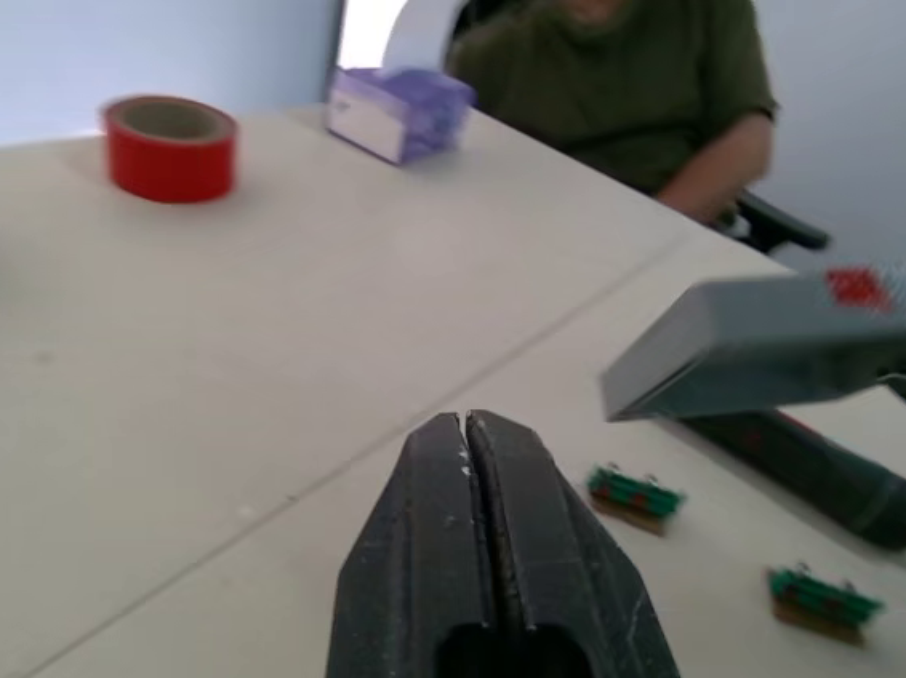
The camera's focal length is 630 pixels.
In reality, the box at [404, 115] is 9.9 centimeters wide.
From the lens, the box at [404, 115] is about 61.4 centimeters away.
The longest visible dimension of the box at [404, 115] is 15.2 centimeters.
